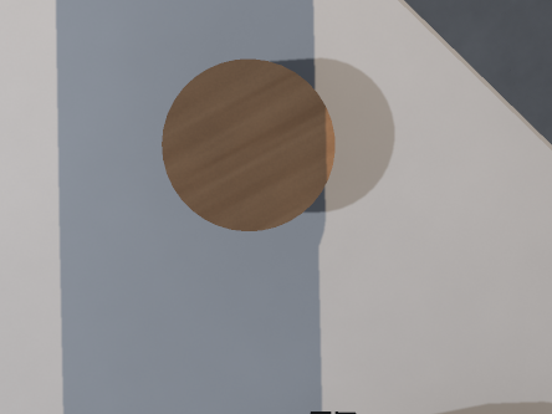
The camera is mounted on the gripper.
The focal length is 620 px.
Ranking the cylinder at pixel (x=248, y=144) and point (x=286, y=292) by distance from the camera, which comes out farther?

Point (x=286, y=292)

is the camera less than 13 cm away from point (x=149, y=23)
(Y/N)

N

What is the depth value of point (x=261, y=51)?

~21.9 cm

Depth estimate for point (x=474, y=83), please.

~22.4 cm

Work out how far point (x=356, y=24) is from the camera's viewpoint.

~21.8 cm

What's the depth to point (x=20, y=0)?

~21.3 cm

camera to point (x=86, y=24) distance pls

~21.5 cm

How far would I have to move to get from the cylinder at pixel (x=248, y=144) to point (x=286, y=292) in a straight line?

~6.8 cm

